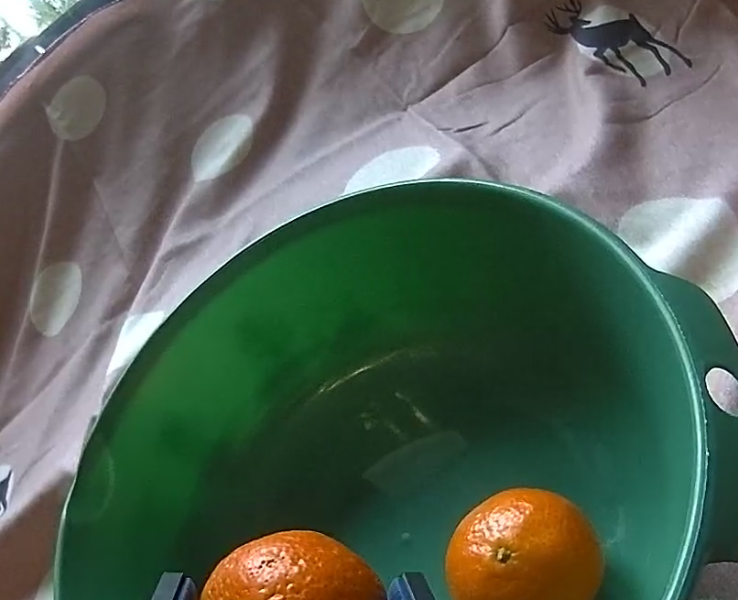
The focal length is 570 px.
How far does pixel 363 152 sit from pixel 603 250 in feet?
0.870

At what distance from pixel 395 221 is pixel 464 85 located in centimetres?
22.4

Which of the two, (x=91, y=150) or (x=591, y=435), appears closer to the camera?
(x=591, y=435)

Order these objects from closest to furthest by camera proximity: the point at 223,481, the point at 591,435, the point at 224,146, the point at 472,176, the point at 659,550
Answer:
the point at 659,550 < the point at 591,435 < the point at 223,481 < the point at 472,176 < the point at 224,146

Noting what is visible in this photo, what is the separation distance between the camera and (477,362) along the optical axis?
0.211m

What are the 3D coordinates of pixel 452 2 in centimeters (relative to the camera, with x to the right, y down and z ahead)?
(6.9, -23.0, 38.7)

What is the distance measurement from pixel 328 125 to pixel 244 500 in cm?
29.4

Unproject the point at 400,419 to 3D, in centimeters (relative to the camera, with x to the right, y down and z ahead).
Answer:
(1.3, 4.6, 21.9)

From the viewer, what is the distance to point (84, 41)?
48.2 cm

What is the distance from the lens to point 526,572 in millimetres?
126

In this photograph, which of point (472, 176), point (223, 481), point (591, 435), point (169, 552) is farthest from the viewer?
point (472, 176)

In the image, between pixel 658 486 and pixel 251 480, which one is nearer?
pixel 658 486

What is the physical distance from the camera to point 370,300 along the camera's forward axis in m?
0.228

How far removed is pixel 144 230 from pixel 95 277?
0.058 metres

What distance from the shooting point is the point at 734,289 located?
0.195 meters

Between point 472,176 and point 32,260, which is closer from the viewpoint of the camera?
point 472,176

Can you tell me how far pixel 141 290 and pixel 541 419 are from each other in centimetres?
30.5

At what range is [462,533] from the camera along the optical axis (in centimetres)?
14.5

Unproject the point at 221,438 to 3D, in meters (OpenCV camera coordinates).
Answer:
(-0.063, 0.058, 0.230)

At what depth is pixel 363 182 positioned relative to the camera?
13.94 inches

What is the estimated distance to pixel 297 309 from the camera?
0.230 metres

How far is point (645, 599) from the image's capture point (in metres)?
0.131
